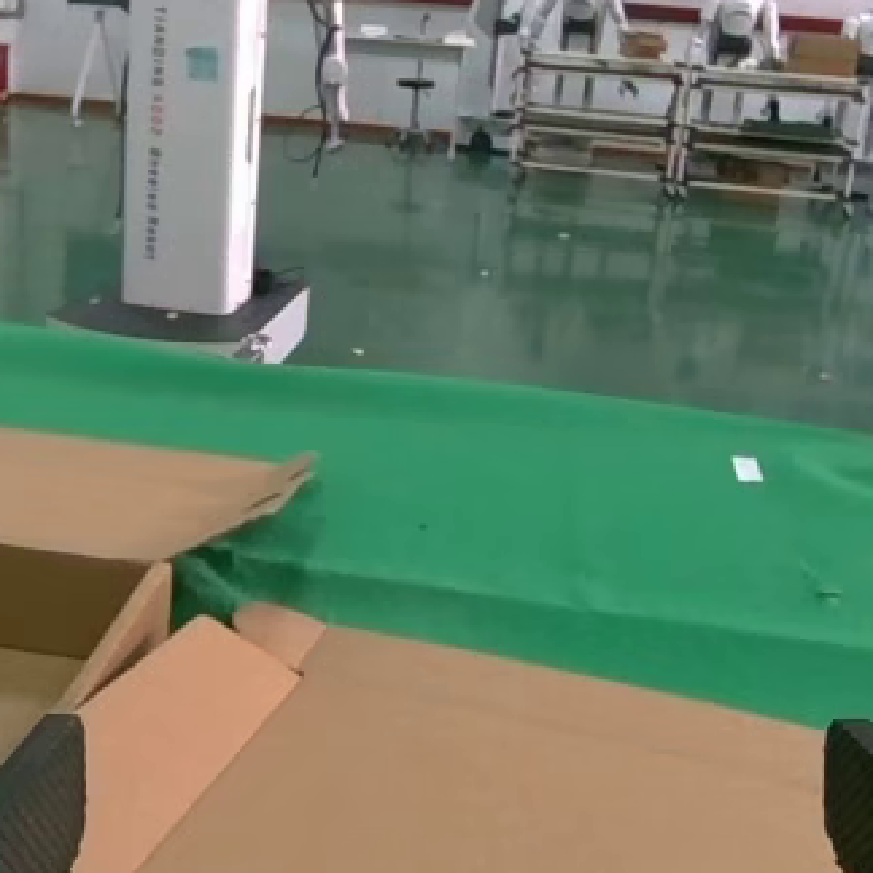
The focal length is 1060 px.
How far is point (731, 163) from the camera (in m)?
6.241
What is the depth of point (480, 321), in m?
3.716
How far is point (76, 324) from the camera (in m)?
2.471
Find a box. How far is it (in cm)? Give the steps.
Pixel: (815, 55)
Edges: (788, 51), (857, 58)
Apparent size = sqrt((857 - 788)^2 + (58 - 51)^2) = 69 px
Physical size: about 40.0 cm
Depth = focal length * physical size / apparent size = 1060 * 40.0 / 69 = 614.5 cm
